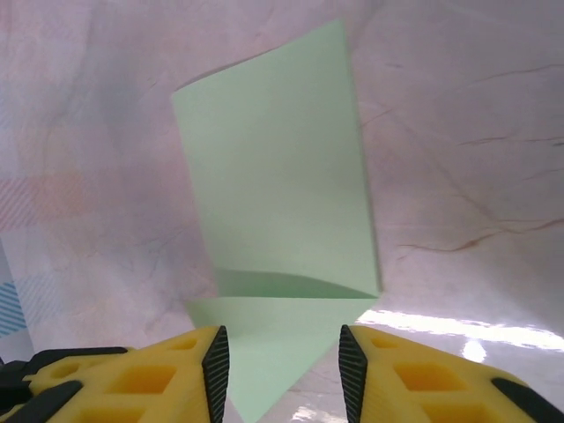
The Euclidean distance from the table near <467, 333> to pixel <23, 320> measures 28 inches.
The range from the camera to pixel <466, 293> is 4 inches.
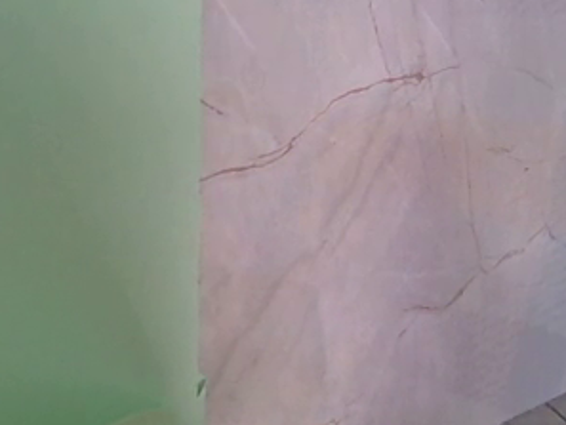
The Euclidean distance from pixel <323, 284> to pixel <515, 145> measures 3 inches.
The range from the camera to pixel <515, 145> is 7 inches.
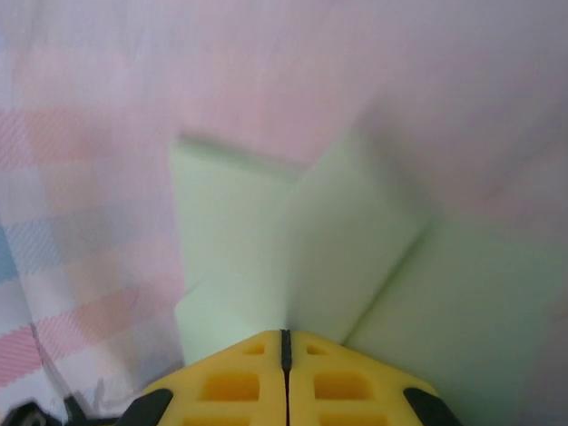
The Euclidean distance from pixel <383, 194> to pixel <168, 171> measures 3 inches.
The range from the camera to the paper near <340, 241> is 3 inches.
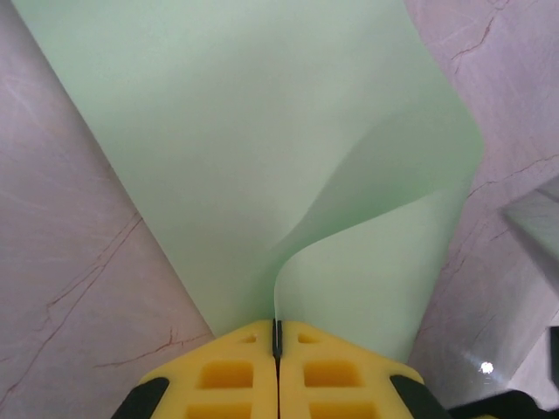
The Euclidean distance from the thin pale-green paper plane near <263, 131> to pixel <487, 195> measures 4 inches.
The range from the camera to pixel <325, 266> is 4 inches.
